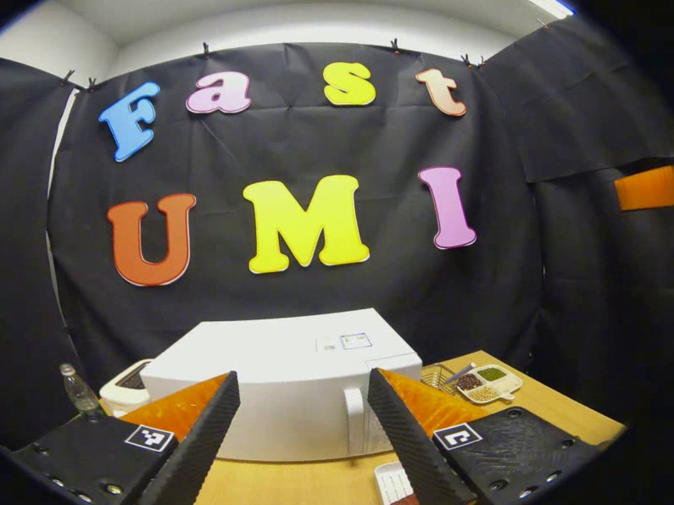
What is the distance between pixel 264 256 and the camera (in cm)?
72.9

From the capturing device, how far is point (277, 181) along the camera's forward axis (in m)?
0.745

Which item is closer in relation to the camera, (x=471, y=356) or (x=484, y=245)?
(x=471, y=356)

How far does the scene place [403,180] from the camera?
0.813 metres

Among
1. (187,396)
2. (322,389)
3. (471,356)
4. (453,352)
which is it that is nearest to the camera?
(187,396)

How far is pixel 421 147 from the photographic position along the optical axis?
0.822 m

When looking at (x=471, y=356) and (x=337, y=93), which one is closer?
(x=471, y=356)

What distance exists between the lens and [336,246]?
770mm

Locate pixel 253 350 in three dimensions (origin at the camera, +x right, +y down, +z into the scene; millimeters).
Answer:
(-124, 169, 371)

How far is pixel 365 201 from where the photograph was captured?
790mm

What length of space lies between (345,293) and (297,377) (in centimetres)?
48.7

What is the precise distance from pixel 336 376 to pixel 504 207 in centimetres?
82.5

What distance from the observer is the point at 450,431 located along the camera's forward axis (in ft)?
0.228

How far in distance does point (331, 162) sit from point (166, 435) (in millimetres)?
817

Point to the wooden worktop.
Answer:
[295, 496]

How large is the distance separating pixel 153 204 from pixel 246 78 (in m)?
0.582

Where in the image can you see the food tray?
(401, 492)

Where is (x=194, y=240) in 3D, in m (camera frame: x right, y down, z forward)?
(-0.397, -0.040, 0.683)

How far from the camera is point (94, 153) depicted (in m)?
0.569
